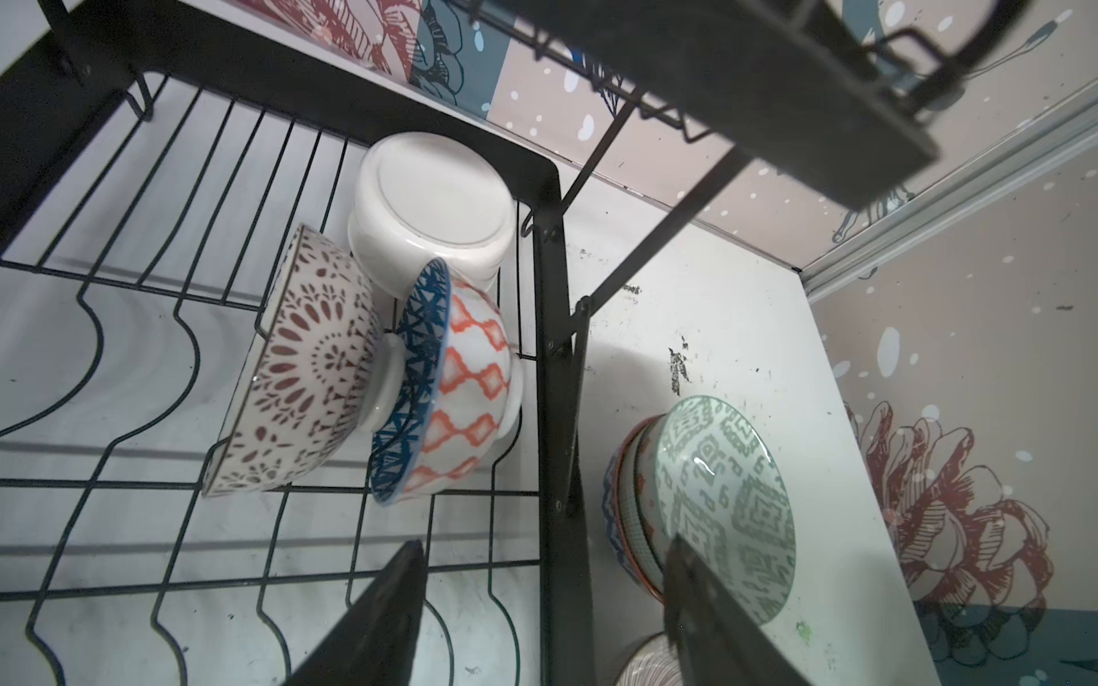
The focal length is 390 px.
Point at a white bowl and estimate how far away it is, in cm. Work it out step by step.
Position in the image: (432, 196)
Edges: (354, 203), (513, 236)
Span in pixels = √((513 - 354)² + (236 - 203)²) = 162 px
Real span ≈ 9.5 cm
Distance = focal length × real span / span in pixels = 390 × 9.5 / 162 = 22.9 cm
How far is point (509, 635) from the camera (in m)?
0.225
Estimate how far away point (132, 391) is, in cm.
19.1
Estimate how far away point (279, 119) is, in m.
0.295
